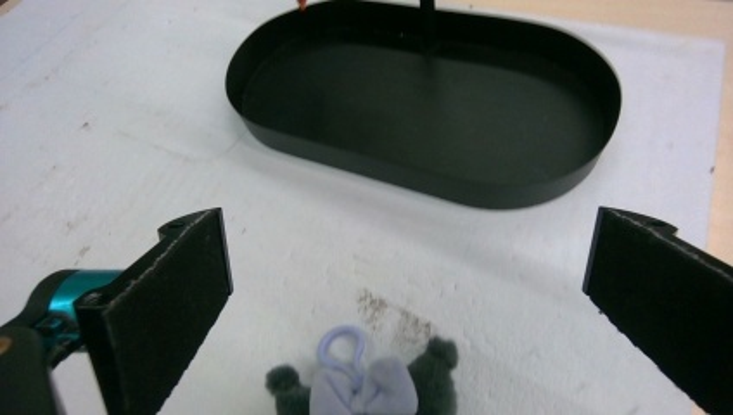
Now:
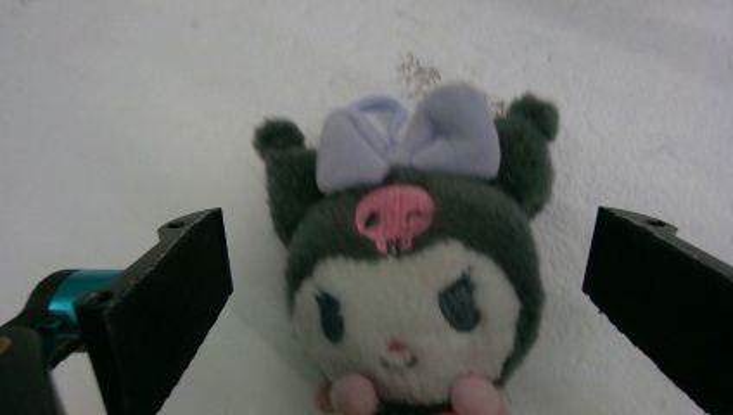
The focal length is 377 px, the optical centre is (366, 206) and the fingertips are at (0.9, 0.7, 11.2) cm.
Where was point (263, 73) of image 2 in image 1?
[264, 307]
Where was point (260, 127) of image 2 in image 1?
[270, 373]
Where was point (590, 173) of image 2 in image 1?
[489, 374]
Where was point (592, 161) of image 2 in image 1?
[489, 364]
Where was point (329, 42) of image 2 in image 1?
[309, 281]
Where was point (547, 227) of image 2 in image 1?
out of view
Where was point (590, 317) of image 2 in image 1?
out of view
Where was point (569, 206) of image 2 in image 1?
[478, 400]
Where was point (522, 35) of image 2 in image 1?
[437, 270]
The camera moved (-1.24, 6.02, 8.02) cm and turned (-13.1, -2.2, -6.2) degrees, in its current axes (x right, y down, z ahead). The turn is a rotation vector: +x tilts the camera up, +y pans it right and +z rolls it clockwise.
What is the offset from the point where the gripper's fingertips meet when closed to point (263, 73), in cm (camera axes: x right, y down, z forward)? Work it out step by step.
Match in image 1: (264, 307)
Lens distortion: small
With the camera's turn undone = (264, 307) rotated by (13.1, 2.2, 6.2) degrees = (277, 208)
Disparity in y = 208 - 73 = 135 px
Pixels from centre = 208 - 206 = 2 px
Depth = (focal length * move down - pixels from centre * move ahead) / disparity = (377 * 6.02 - 2 * 8.02) / 135 = (2269.54 - 16.04) / 135 = 2253.5 / 135 = 16.7 cm
Right of the camera = (x - centre x) * depth / focal length = (263 - 366) * 16.7 / 377 = -4.6 cm
Down from the camera = (y - centre y) * depth / focal length = (73 - 206) * 16.7 / 377 = -5.9 cm
Offset = (right, down, depth) - fingertips = (-4.6, -5.9, 16.7) - (0.9, 0.7, 11.2) = (-5.5, -6.6, 5.5) cm
Between the fingers? no
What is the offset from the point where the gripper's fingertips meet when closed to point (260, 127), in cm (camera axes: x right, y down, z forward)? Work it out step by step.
Match in image 1: (270, 373)
Lens distortion: small
With the camera's turn undone = (270, 373) rotated by (13.1, 2.2, 6.2) degrees = (279, 268)
Disparity in y = 268 - 127 = 141 px
Pixels from centre = 268 - 206 = 62 px
Depth = (focal length * move down - pixels from centre * move ahead) / disparity = (377 * 6.02 - 62 * 8.02) / 141 = (2269.54 - 497.24) / 141 = 1772.3 / 141 = 12.6 cm
Right of the camera = (x - centre x) * depth / focal length = (260 - 366) * 12.6 / 377 = -3.5 cm
Down from the camera = (y - centre y) * depth / focal length = (127 - 206) * 12.6 / 377 = -2.6 cm
Offset = (right, down, depth) - fingertips = (-3.5, -2.6, 12.6) - (0.9, 0.7, 11.2) = (-4.4, -3.3, 1.4) cm
Between the fingers? no
